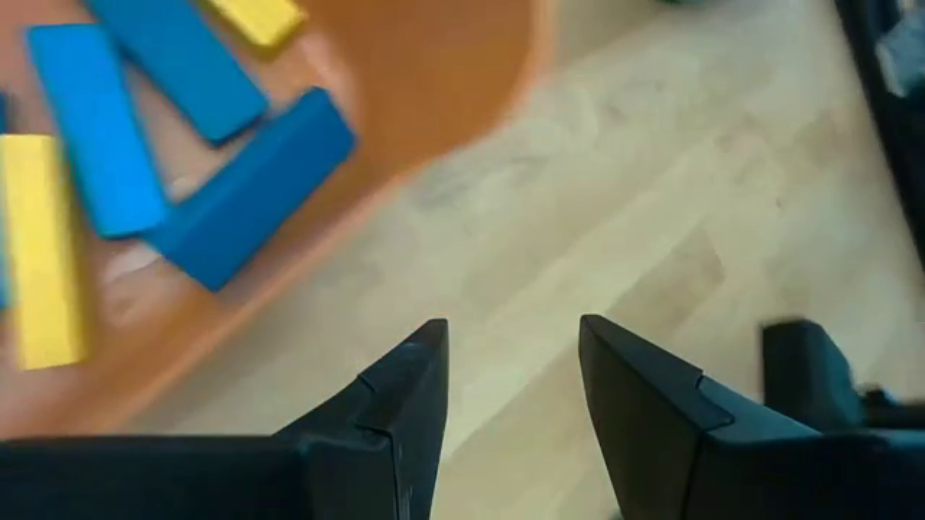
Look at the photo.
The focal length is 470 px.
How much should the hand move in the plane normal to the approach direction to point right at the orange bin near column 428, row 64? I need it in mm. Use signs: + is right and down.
(-24, -66)
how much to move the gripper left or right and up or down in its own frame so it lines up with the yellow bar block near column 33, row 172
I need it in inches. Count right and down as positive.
(-5.9, -1.3)
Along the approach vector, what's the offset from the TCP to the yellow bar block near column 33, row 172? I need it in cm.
5.2
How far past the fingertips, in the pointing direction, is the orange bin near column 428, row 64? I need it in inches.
3.3
